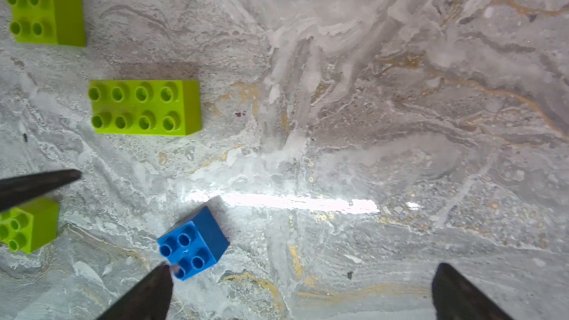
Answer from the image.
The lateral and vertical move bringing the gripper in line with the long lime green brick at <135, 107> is four inches left and one inch up.
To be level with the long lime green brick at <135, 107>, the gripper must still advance four inches.
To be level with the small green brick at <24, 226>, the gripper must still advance three inches.
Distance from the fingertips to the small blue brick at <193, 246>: four inches.
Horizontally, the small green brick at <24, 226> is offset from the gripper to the left.
